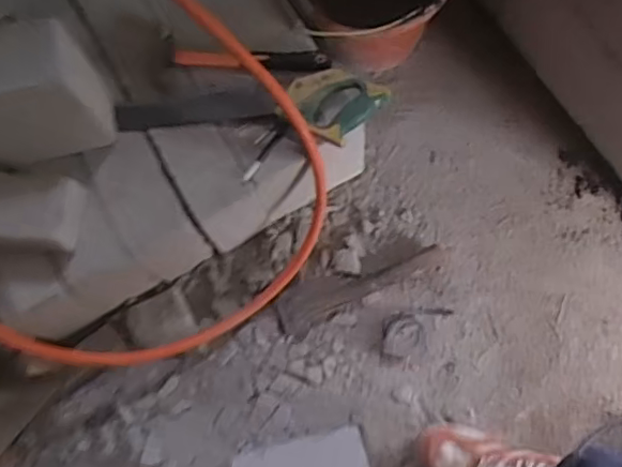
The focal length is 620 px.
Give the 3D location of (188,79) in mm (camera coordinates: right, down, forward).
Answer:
(-198, -250, 1016)

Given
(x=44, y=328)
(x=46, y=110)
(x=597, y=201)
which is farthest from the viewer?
(x=597, y=201)

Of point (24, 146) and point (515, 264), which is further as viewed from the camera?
point (515, 264)

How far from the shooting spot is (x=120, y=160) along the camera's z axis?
97.4 cm

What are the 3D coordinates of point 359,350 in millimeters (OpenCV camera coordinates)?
(83, 201, 1067)

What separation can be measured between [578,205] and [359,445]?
58.3cm

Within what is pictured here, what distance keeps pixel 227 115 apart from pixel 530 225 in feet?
1.886

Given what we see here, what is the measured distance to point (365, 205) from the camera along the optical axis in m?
1.137

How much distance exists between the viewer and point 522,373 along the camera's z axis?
1.054 m

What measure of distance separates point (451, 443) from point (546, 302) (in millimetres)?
314

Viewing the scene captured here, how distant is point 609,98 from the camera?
101.5 cm

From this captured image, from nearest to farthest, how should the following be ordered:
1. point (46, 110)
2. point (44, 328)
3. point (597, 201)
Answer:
point (46, 110) < point (44, 328) < point (597, 201)

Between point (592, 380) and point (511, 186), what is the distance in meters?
0.365

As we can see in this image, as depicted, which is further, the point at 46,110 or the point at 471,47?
the point at 471,47

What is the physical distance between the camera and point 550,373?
3.444 ft

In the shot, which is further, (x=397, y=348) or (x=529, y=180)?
(x=529, y=180)

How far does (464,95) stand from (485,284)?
364mm

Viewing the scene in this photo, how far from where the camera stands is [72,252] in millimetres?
922

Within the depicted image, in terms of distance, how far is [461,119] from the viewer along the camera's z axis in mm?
1172

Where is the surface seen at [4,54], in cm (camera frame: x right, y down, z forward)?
(-38.1, -22.3, 78.5)

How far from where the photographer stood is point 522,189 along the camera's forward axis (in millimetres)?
1137

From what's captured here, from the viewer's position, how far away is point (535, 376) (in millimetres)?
1051

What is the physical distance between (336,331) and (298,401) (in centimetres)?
13.3
